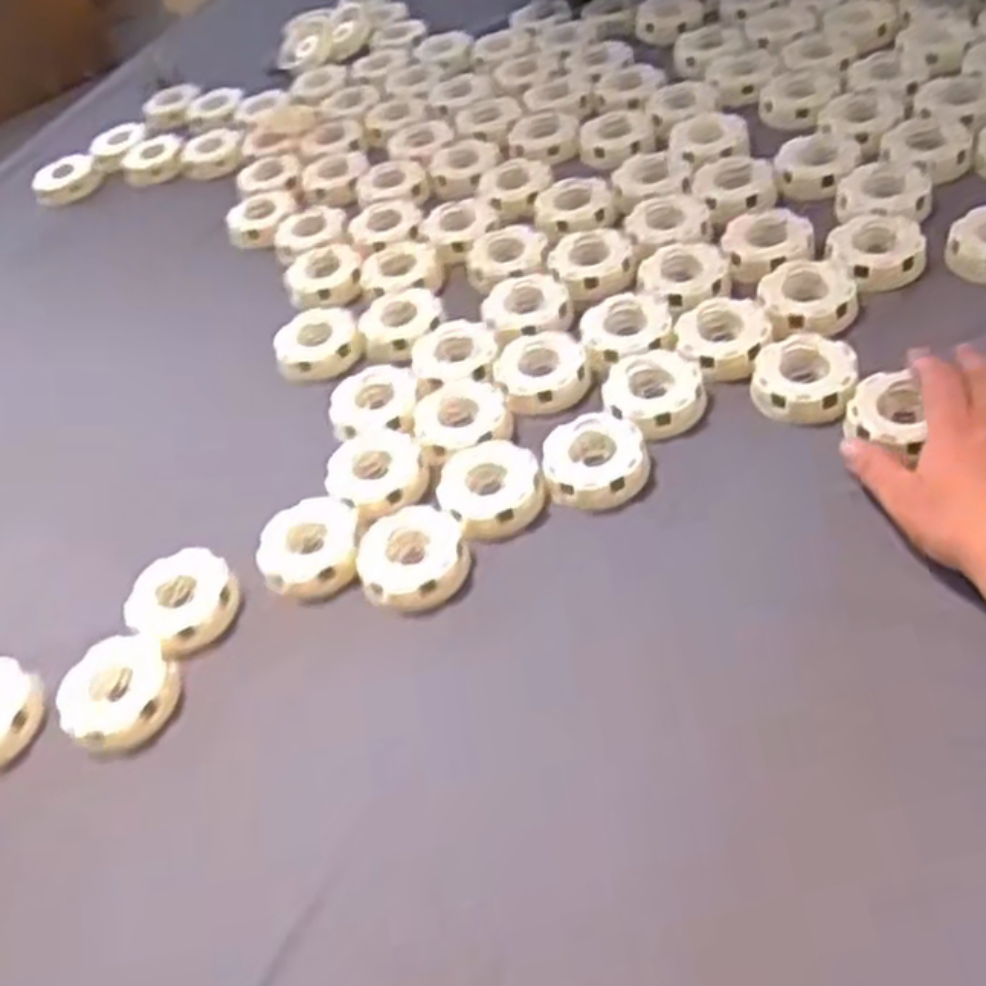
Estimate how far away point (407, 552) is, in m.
0.621
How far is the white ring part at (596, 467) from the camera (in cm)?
65.0
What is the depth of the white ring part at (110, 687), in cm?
61.1
